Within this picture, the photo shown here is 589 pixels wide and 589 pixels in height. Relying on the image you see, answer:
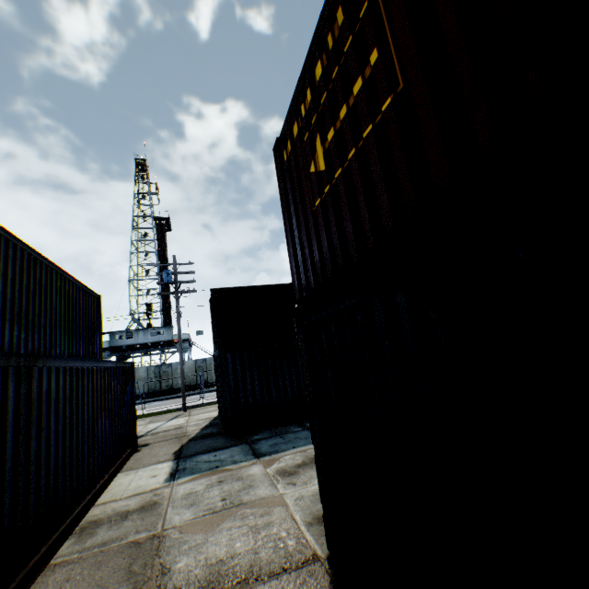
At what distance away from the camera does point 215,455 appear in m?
8.30

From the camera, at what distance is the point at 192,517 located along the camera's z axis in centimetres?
501

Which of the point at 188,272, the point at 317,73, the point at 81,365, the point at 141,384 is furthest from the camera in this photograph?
the point at 141,384

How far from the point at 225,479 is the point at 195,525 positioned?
1.73 meters

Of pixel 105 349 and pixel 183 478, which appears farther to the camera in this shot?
pixel 105 349

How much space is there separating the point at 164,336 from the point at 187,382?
23.7 feet

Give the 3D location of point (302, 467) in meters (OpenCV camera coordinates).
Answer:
(0.17, 3.81, 6.47)

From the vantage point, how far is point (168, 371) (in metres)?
32.7

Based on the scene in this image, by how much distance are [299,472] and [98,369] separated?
533 centimetres

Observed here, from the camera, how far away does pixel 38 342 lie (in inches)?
291

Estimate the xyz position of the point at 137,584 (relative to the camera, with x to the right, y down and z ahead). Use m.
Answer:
(-1.91, 3.54, 3.59)

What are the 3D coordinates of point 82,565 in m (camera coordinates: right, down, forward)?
(-2.98, 3.81, 4.14)

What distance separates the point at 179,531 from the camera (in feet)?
15.2

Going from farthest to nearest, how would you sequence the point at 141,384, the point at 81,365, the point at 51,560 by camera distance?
the point at 141,384
the point at 81,365
the point at 51,560

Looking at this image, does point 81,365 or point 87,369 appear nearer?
point 81,365

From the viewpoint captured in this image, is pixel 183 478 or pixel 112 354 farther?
pixel 112 354

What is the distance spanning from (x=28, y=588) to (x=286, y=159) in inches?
270

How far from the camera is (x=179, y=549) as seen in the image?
417 centimetres

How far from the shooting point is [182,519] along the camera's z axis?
500 cm

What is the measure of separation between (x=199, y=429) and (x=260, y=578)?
380 inches

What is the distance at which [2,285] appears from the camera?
6176mm

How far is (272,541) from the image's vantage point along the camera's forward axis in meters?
4.04

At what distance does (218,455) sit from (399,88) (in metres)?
9.06
